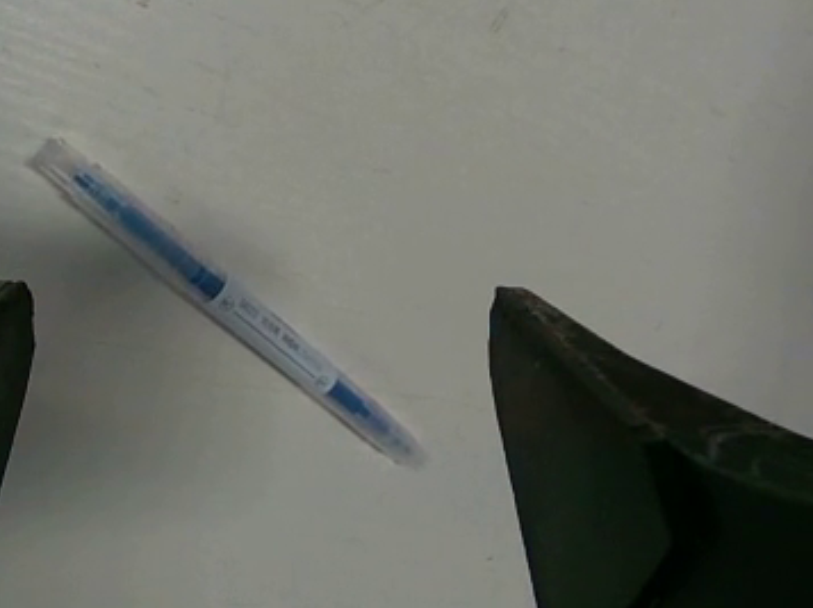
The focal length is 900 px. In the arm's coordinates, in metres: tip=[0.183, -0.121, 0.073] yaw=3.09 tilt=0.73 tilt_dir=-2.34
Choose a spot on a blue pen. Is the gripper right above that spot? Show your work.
Blue pen: at (80, 178)
Spot straight below the gripper: (122, 192)
Gap right in the picture ≈ -0.009 m
Gap up in the picture ≈ 0.006 m
Picture right, in the arm's axes = (cos(yaw), sin(yaw)) = (cos(3.09), sin(3.09)) = (-0.999, 0.052)
Picture up, in the arm's axes = (-sin(yaw), cos(yaw)) = (-0.052, -0.999)
Move = gap right × picture right + gap up × picture up = -0.009 × (-0.999, 0.052) + 0.006 × (-0.052, -0.999) = (0.009, -0.006) m
Target = tip + move = (0.183, -0.121) + (0.009, -0.006) = (0.192, -0.127) m
Distance to move = √(0.009² + (-0.006)²) = 0.011 m
Lined up (within 0.02 m)? 0.011 < 0.02, so yes
